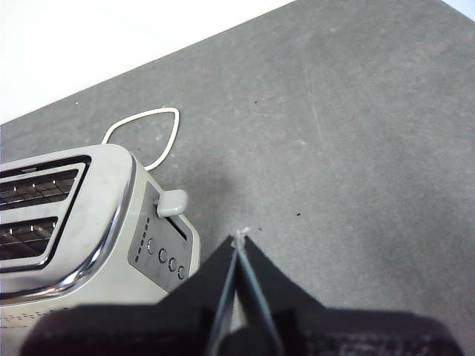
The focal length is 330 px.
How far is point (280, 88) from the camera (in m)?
0.578
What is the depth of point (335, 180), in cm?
43.4
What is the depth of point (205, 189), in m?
0.493
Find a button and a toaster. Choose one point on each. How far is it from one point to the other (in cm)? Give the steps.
Button: at (172, 202), depth ≈ 32.1 cm
Toaster: at (67, 223), depth ≈ 27.2 cm
Difference in the image plane ≈ 7.5 cm
Depth difference = 32.1 - 27.2 = 4.9 cm
Distance = sqrt(difference in the image plane^2 + depth difference^2) = sqrt(7.5^2 + 4.9^2) = 9.0 cm
